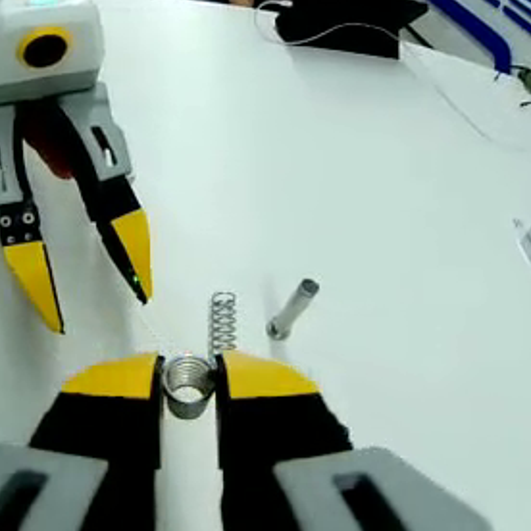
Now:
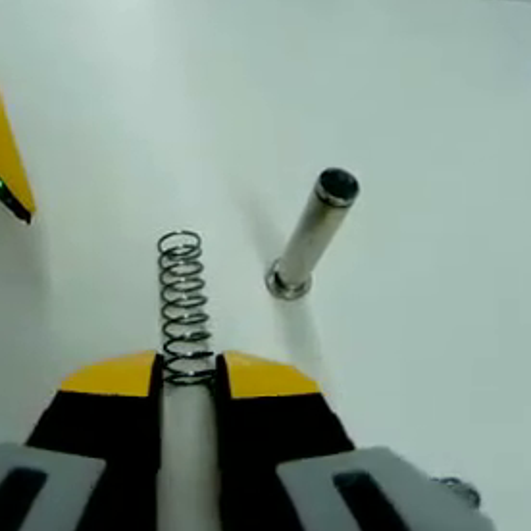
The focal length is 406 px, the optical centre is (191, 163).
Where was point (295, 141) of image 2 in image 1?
[301, 249]
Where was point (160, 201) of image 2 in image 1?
[215, 271]
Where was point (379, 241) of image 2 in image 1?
[337, 319]
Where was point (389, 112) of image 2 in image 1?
[369, 238]
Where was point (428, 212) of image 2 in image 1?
[374, 308]
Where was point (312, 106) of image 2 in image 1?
[318, 227]
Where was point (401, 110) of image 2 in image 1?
[378, 238]
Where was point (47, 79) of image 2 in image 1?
[149, 173]
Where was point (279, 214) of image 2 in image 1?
[280, 290]
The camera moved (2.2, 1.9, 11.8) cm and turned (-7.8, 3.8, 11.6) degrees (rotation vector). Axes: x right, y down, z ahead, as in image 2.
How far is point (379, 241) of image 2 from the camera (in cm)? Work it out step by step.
Match in image 1: (337, 319)
Lens distortion: too large to triangulate
Depth ≈ 15.3 cm
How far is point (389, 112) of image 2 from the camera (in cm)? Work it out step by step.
Match in image 1: (369, 238)
Lens distortion: too large to triangulate
Depth ≈ 20.7 cm
